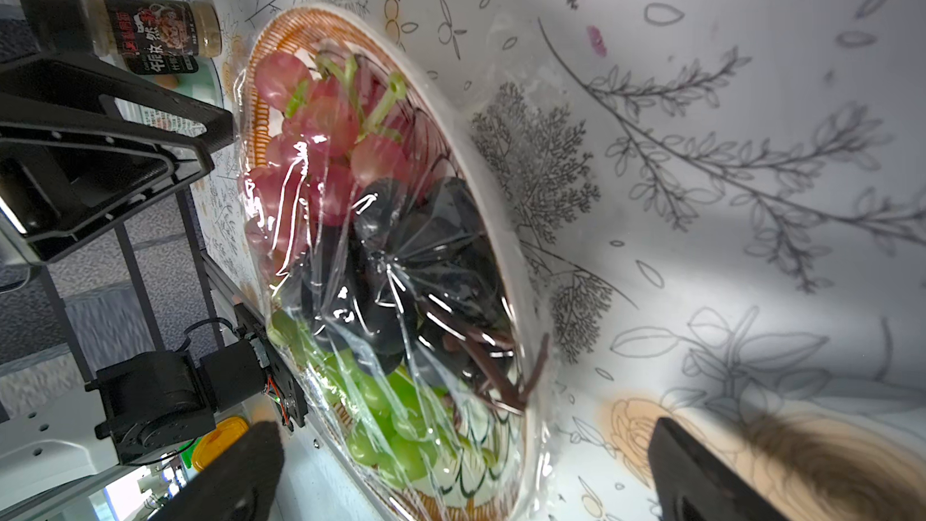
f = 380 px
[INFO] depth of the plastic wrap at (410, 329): 11.0 centimeters
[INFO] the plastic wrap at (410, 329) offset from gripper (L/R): left: 1.5 centimeters
